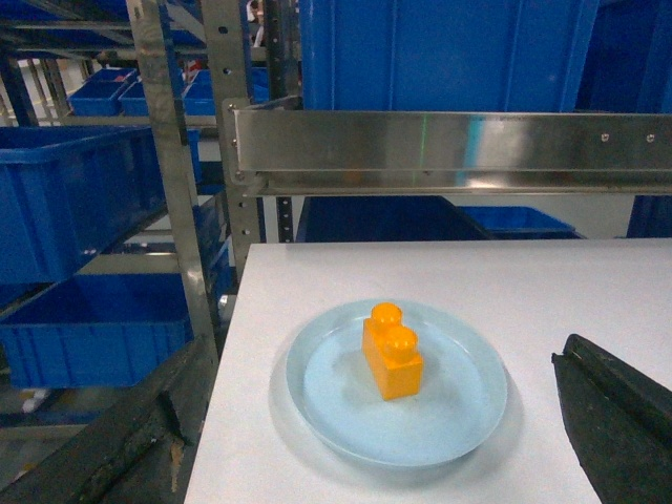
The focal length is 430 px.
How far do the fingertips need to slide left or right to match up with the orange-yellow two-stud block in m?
0.030 meters to the right
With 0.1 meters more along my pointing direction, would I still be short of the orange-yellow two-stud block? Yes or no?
yes
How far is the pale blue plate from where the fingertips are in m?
0.252 meters
